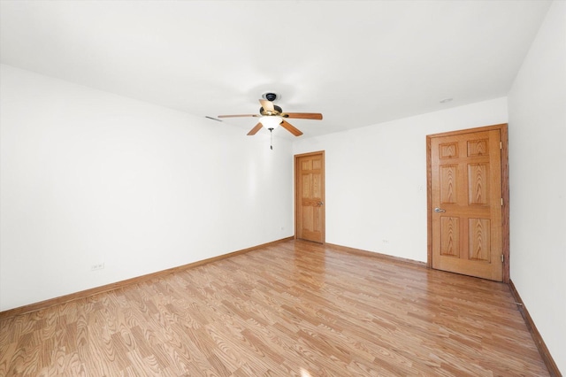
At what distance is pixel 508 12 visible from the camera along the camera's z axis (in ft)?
5.03

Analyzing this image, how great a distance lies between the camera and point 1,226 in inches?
84.0

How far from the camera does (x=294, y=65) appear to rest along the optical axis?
215cm

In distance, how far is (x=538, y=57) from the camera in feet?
5.77

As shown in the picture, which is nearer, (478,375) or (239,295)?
(478,375)

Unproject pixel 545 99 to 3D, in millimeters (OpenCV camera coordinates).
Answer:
(2100, -712, 1634)

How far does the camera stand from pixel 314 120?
3.87 meters

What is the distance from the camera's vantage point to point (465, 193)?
3.12 m

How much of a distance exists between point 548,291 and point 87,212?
15.3 feet

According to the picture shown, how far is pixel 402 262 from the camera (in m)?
3.68

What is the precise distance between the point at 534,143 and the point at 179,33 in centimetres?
331

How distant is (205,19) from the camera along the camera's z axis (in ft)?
5.21

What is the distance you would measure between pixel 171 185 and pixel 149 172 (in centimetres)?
36

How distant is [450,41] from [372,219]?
301cm

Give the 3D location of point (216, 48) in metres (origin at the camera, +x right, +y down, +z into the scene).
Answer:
(-0.62, -1.31, 1.90)

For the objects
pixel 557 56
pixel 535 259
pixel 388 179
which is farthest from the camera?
pixel 388 179

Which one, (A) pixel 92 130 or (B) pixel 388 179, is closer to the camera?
(A) pixel 92 130

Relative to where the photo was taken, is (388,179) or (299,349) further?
(388,179)

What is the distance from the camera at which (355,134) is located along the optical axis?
437 cm

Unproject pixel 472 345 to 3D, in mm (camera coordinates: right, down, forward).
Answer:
(1611, 1333, 1732)

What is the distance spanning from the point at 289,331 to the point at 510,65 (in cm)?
357

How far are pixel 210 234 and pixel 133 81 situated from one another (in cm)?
259

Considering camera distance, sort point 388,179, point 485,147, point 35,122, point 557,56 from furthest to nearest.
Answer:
point 388,179, point 485,147, point 35,122, point 557,56
